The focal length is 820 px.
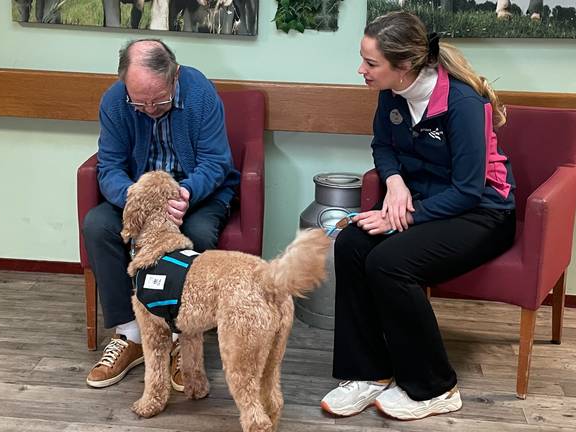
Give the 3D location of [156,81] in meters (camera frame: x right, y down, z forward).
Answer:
(-0.42, -0.43, 2.63)

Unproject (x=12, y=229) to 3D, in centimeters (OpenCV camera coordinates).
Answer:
(-126, 6, 384)

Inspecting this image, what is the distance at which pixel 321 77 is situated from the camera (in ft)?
11.4

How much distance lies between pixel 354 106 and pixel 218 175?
766 mm

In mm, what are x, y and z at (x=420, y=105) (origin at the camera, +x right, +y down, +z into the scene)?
(423, -353, 2618)

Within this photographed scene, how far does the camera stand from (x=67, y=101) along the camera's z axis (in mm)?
3470

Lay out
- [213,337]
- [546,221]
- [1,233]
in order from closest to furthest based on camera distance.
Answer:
[546,221] → [213,337] → [1,233]

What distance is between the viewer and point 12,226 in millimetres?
3837

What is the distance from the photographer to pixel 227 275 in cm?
226

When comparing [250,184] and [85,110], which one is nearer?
[250,184]

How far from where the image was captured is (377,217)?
2.66 meters

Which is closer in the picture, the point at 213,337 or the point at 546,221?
the point at 546,221

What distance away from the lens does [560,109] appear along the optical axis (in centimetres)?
294

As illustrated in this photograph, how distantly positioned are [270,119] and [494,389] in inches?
55.1

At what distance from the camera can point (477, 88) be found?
8.59 ft

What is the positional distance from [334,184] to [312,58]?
61cm

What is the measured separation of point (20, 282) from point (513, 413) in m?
2.23

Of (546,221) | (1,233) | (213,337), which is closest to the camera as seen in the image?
(546,221)

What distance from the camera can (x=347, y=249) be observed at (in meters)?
2.64

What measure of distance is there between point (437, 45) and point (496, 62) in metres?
0.86

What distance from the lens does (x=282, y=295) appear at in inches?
88.4

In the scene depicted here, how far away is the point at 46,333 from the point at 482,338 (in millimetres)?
1698

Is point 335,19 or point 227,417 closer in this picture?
point 227,417
